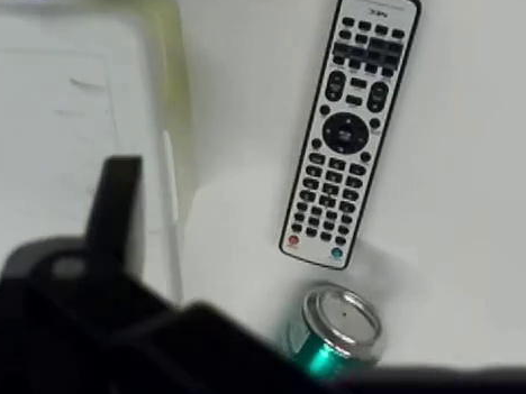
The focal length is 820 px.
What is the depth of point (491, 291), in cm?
57.7
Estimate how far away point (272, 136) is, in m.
0.578
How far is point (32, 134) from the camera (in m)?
0.477
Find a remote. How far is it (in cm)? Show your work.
Pixel: (379, 11)
Endpoints: (311, 113), (384, 134)
Span in the image = √((384 - 311)² + (134 - 113)²) = 76 px
True span ≈ 4.9 cm
Distance = focal length × true span / span in the image = 820 × 4.9 / 76 = 52.9 cm
